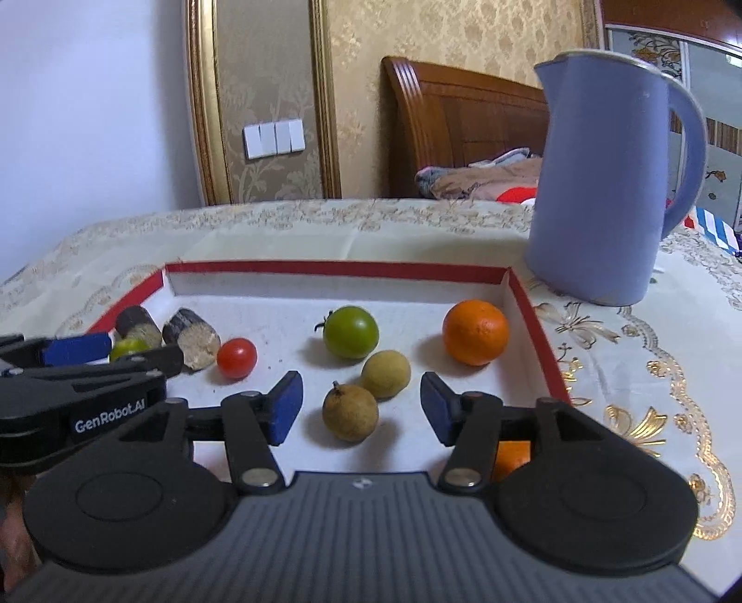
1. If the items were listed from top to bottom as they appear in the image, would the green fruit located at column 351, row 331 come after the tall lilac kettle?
yes
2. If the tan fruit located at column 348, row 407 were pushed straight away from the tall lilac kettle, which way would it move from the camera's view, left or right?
left
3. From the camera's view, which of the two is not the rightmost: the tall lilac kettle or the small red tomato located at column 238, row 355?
the small red tomato
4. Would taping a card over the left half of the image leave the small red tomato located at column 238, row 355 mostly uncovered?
no
